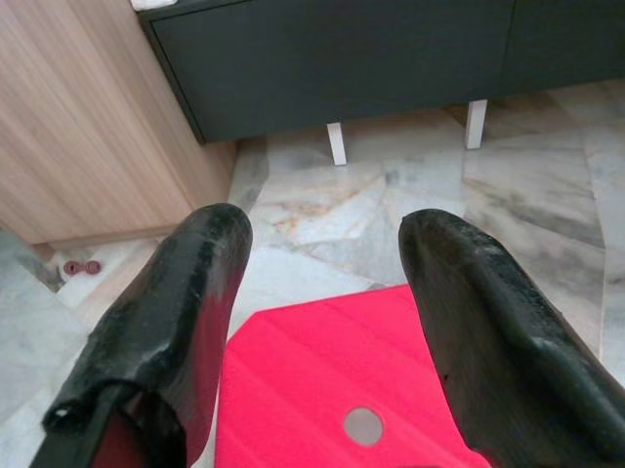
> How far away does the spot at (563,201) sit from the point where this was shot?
~962 millimetres.
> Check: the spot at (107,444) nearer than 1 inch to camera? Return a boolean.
False
